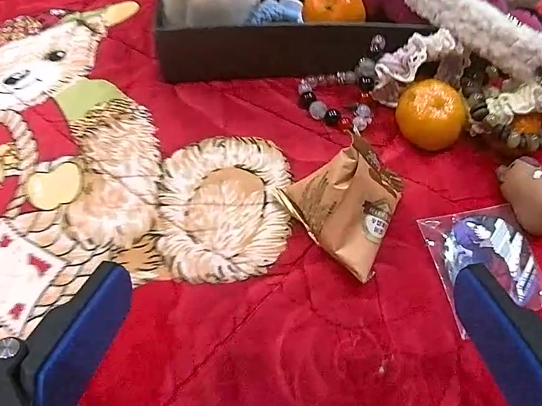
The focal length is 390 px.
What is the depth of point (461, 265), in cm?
16.4
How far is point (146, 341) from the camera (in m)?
0.133
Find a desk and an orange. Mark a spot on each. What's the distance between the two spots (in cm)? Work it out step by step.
Desk: pixel (287, 396), depth ≈ 12.5 cm
Orange: pixel (334, 3), depth ≈ 22.1 cm
Gap in the image plane ≈ 18.0 cm
Depth gap = 22.1 − 12.5 = 9.6 cm
Total distance = √(gap in the image plane² + depth gap²) = √(18.0² + 9.6²) = 20.4 cm
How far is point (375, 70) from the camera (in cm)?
21.5
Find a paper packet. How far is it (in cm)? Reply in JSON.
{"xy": [351, 210], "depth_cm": 15.2}
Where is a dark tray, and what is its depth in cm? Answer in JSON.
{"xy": [273, 48], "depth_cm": 22.5}
